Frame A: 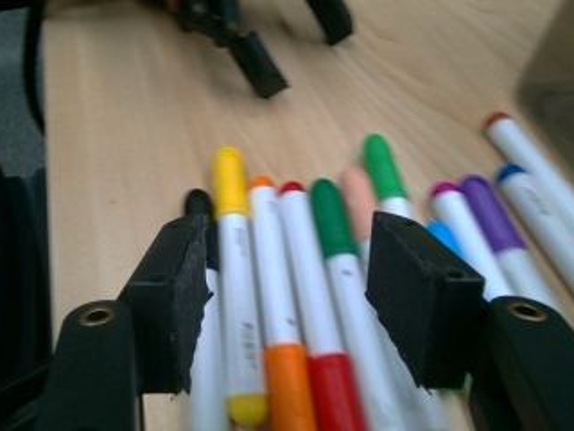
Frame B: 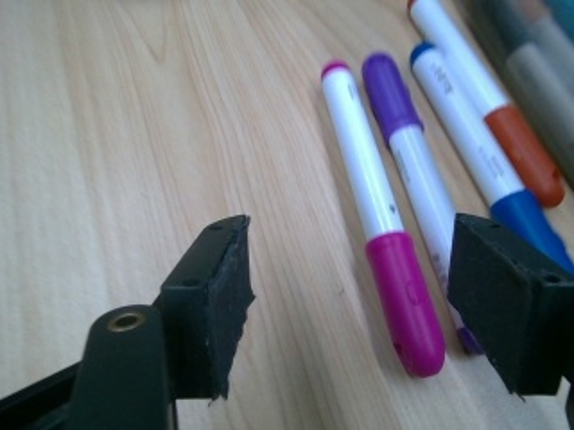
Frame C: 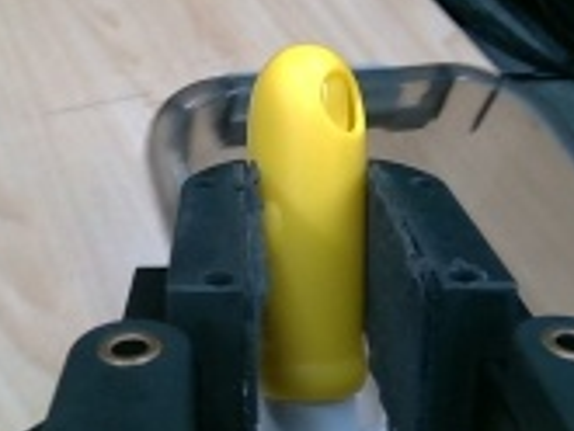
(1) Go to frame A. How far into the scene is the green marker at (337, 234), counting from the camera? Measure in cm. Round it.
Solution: Looks like 19 cm.
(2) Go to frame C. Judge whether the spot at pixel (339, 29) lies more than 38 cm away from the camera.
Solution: yes
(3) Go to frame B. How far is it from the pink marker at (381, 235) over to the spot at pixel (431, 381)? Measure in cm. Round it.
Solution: Just about 5 cm.
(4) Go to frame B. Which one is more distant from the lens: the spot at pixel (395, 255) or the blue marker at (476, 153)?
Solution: The blue marker at (476, 153) is the farther one.
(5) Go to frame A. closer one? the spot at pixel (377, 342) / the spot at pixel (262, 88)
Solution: The spot at pixel (377, 342) sits closer.
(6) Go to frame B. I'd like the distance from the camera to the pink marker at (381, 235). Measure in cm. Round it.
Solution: That's 14 cm.
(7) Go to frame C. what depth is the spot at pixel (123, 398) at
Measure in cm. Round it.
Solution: It's roughly 6 cm from the lens.
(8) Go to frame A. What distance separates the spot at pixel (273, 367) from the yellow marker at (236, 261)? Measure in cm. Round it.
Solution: 5 cm or so.
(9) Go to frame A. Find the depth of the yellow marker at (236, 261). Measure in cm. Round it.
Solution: Looks like 17 cm.
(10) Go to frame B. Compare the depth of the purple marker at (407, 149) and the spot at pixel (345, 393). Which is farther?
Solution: Probably the purple marker at (407, 149).
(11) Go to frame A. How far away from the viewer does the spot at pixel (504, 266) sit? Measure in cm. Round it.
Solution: Somewhere near 19 cm.
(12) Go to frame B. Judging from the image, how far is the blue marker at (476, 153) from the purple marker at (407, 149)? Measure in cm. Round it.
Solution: Looks like 3 cm.
